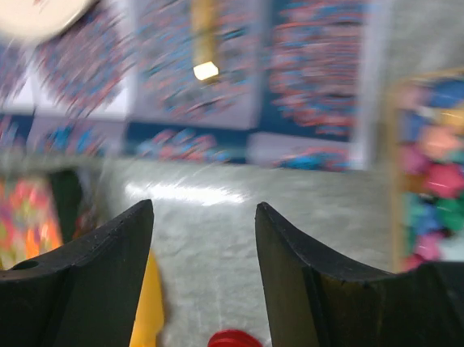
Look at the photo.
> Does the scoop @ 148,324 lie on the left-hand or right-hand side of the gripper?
Left.
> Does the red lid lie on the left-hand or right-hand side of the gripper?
Right.
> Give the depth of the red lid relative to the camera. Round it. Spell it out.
Thirty-one centimetres.
